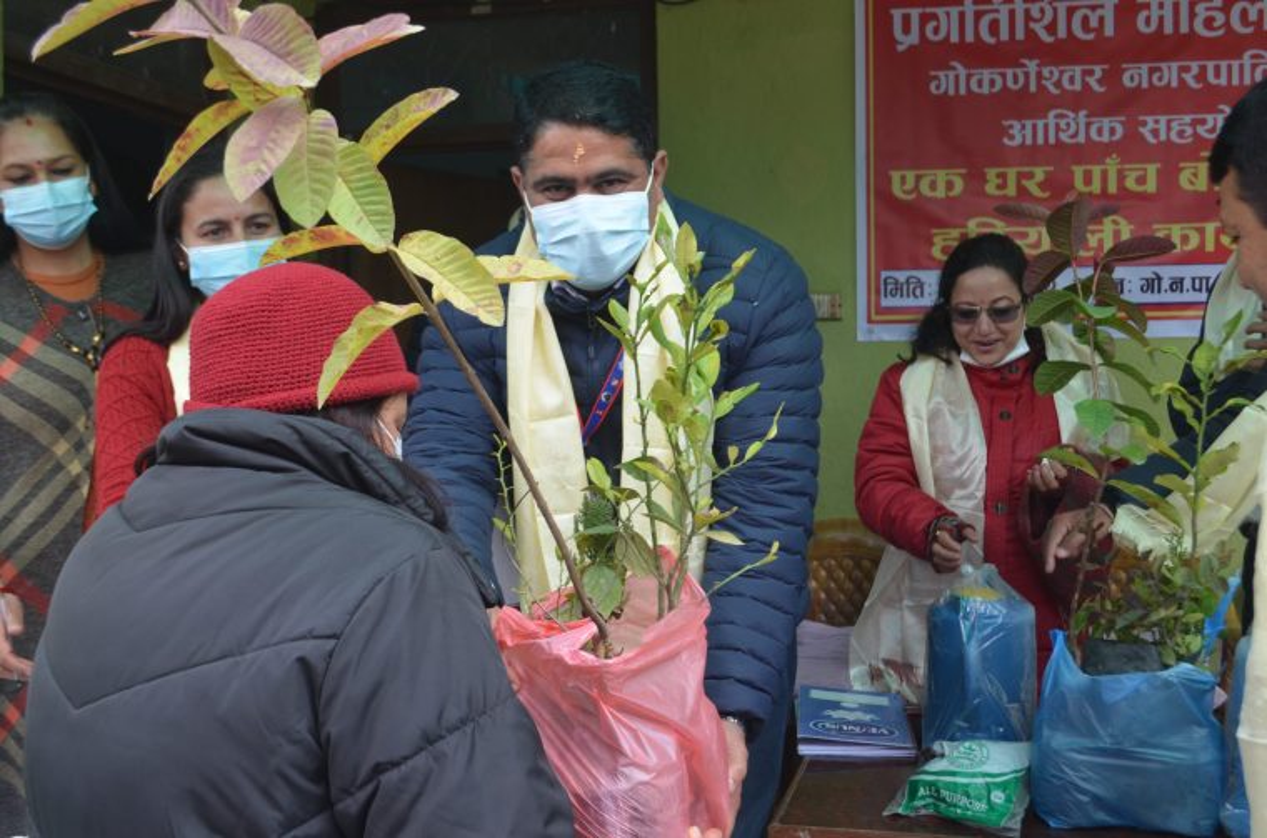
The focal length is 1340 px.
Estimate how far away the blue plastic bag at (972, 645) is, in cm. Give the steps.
Endpoints: (980, 564), (979, 740)
Real size ≈ 27.5 cm
Size in the image = √((980 - 979)² + (740 - 564)²) = 176 px
Depth = focal length · real size / size in the image = 1340 · 27.5 / 176 = 209.4 cm
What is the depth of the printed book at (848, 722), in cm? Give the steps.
Endpoints: (796, 722), (909, 722)
Real size ≈ 19.0 cm
Size in the image = 909 - 796 = 113 px
Depth = focal length · real size / size in the image = 1340 · 19.0 / 113 = 225.3 cm
